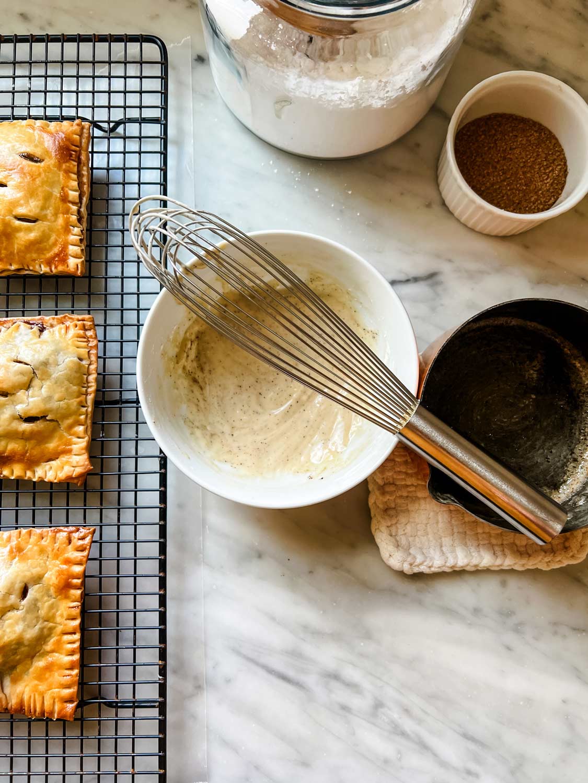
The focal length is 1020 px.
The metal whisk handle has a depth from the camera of 51.2 cm.
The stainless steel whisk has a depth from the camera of 57.7 cm.
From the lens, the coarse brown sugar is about 59.5 cm away.
